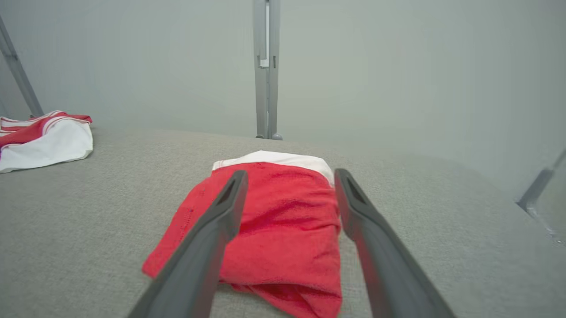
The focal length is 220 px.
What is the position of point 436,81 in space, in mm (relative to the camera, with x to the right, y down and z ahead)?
(431, -214, 601)

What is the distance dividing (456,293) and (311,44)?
0.611m

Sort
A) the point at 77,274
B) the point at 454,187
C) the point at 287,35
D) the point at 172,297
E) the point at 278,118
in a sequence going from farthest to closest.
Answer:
the point at 278,118, the point at 287,35, the point at 454,187, the point at 77,274, the point at 172,297

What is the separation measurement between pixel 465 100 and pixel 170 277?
2.659 feet

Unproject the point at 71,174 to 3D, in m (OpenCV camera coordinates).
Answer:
(-0.308, 0.024, 0.307)

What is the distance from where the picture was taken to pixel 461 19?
531mm

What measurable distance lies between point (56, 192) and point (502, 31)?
972 mm

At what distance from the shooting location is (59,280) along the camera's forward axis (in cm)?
18.1

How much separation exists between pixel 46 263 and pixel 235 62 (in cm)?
60.4

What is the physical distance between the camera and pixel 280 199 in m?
0.226

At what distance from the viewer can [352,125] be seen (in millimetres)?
687

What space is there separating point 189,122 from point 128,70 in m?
0.248

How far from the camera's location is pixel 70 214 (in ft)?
0.796

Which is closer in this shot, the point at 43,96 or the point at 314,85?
the point at 314,85

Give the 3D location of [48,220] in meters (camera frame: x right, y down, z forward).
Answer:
(-0.267, 0.072, 0.235)

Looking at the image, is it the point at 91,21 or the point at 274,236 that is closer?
the point at 274,236

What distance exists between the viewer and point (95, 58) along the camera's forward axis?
687mm

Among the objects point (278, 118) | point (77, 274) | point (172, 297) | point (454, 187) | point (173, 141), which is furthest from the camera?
point (278, 118)

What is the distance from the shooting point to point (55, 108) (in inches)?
31.10

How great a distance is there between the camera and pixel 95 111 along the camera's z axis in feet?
2.544

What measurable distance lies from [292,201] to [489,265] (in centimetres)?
21.6

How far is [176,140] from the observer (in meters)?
0.413

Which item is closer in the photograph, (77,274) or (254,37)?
(77,274)
